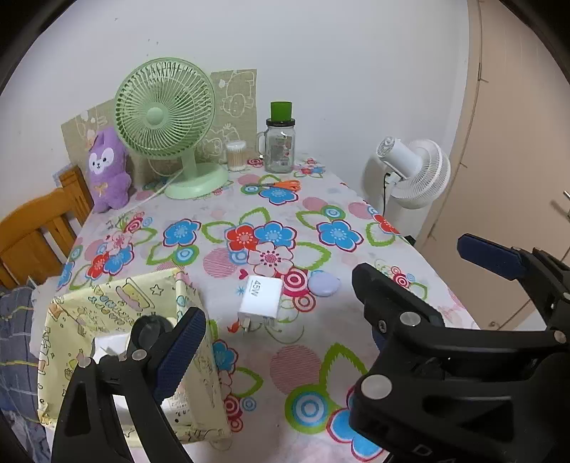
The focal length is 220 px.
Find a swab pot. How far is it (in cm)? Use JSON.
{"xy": [236, 155], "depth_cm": 53.2}
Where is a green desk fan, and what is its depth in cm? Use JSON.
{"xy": [166, 110], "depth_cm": 28.3}
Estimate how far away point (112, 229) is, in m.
0.38
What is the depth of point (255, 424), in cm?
16.8
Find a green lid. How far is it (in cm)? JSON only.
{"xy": [281, 112], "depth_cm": 44.3}
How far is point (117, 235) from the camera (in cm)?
36.5
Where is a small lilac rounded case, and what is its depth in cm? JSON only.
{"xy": [323, 283], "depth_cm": 29.9}
